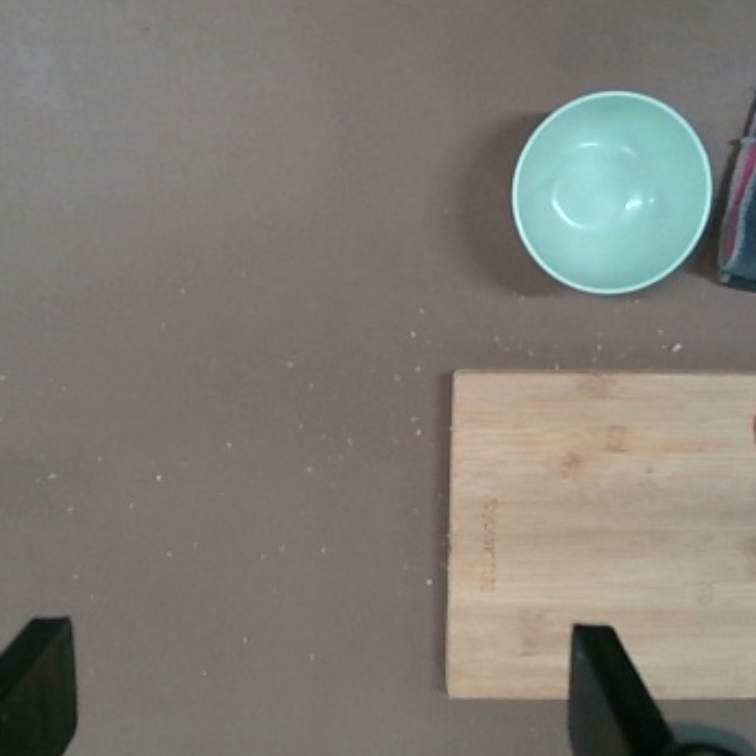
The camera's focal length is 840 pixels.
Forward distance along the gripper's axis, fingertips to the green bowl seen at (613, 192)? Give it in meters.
Approx. 0.386 m.
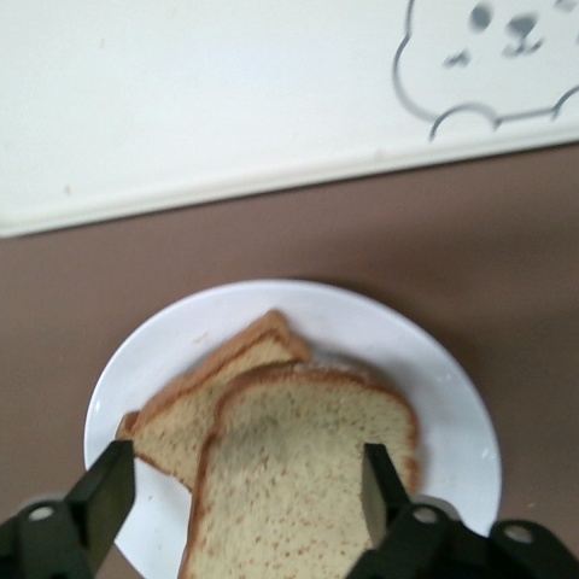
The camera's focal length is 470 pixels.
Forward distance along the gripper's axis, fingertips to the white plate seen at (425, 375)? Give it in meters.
Approx. 0.066 m.
